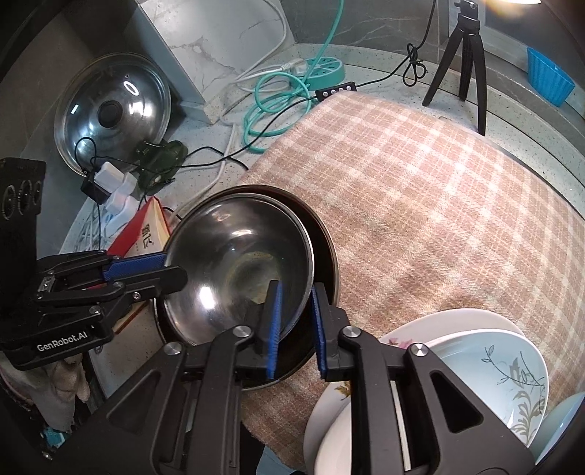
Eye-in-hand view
Taking depth into account, point (270, 152) and point (293, 384) are 25.4 cm apart.
Point (298, 67) and point (286, 357) sit about 44.2 cm from each other.
Comparing point (293, 384) and point (286, 357), the more distant object is point (293, 384).
The camera depth at point (242, 98) is 42.7 cm.
In this photo, of point (233, 175) and point (270, 152), the one closer to the camera is point (270, 152).
The z-distance from the camera to point (124, 197) is 35.3 cm.
Relative to the camera, point (298, 67) sits at a depth of 34.1 cm.
Going straight from point (233, 175) to point (242, 98) covers 23.5 cm.
